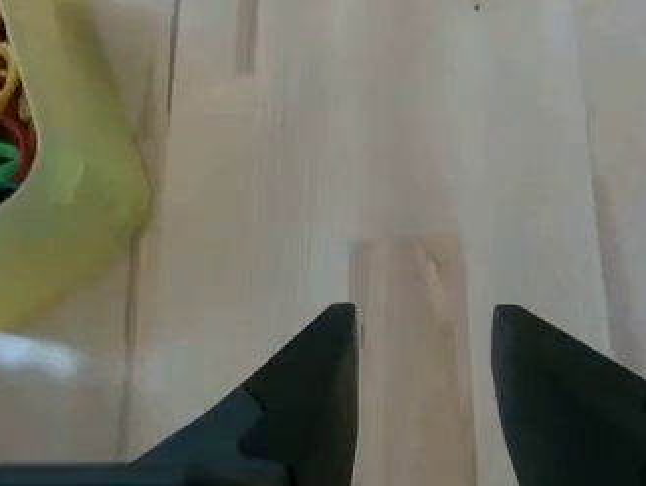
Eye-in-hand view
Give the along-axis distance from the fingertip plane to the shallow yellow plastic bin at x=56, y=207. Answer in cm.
Projected onto the approach axis, the distance from the fingertips to the shallow yellow plastic bin at x=56, y=207 comes to 12.3 cm.
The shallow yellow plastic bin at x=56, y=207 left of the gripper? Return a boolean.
true
